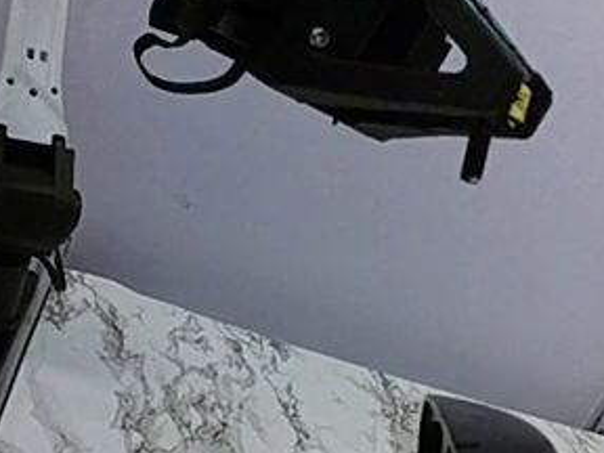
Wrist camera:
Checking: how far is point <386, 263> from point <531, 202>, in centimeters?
18.3 centimeters
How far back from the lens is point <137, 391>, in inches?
21.1 inches
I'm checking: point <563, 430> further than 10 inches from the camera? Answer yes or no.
Yes
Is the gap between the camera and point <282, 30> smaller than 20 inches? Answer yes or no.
Yes
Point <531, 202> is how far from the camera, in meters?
0.801 meters
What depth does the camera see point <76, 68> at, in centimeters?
67.5 centimeters
